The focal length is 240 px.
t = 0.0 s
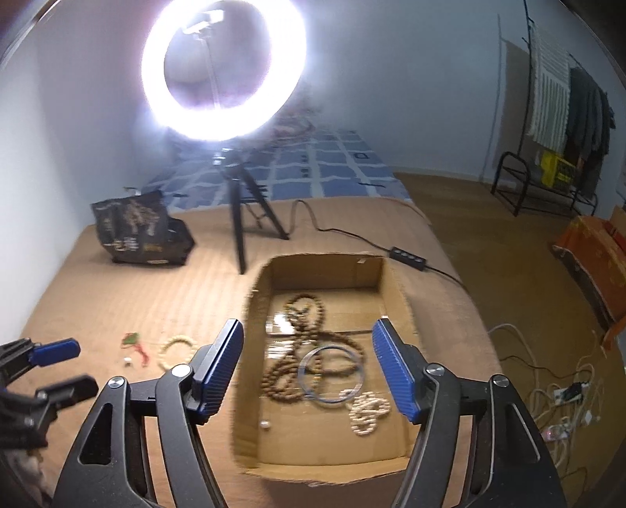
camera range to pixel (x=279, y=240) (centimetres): 46
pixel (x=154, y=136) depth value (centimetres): 86
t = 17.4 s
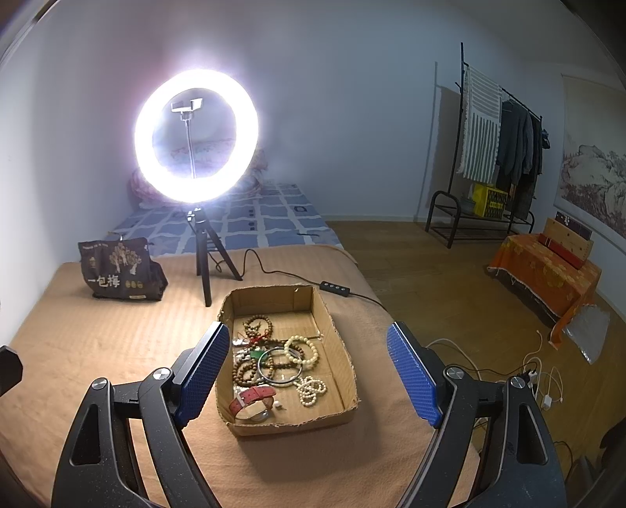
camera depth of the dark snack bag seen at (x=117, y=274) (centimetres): 43
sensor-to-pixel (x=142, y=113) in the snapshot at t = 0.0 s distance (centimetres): 73
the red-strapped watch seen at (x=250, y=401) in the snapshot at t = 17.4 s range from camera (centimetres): 24
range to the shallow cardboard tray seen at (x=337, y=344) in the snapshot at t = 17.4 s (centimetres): 35
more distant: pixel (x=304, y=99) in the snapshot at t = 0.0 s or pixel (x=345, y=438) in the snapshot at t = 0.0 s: pixel (x=304, y=99) in the snapshot at t = 0.0 s
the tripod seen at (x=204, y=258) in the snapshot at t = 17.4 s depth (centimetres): 48
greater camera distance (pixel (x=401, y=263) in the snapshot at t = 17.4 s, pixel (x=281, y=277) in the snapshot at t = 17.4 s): pixel (x=401, y=263) in the snapshot at t = 17.4 s
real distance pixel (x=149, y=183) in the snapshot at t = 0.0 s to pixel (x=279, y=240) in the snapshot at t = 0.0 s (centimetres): 82
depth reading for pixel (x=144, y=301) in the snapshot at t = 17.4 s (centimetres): 46
